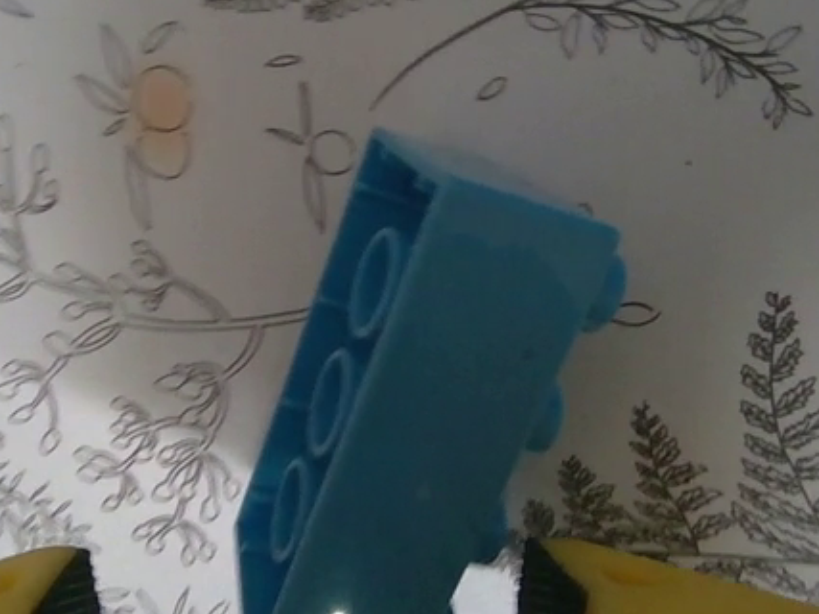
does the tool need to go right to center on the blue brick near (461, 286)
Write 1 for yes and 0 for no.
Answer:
1
